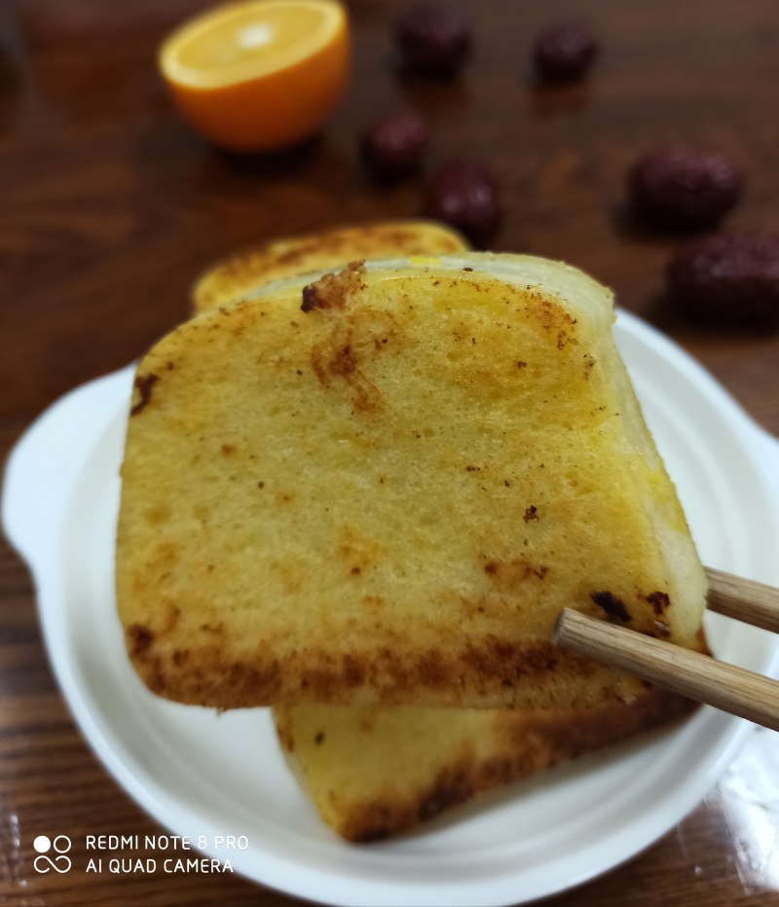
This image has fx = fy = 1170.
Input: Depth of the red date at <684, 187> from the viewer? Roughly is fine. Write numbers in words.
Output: thirty-seven centimetres
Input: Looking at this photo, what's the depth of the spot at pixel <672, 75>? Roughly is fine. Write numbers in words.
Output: forty-five centimetres
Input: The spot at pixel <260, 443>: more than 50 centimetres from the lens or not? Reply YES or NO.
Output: NO
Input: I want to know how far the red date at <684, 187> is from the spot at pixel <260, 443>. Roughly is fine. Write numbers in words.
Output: twenty-one centimetres
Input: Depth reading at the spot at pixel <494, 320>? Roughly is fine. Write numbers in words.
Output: twenty centimetres
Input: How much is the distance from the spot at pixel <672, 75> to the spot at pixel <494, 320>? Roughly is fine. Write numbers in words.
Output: twenty-nine centimetres
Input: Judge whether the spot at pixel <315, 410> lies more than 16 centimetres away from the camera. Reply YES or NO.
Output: YES
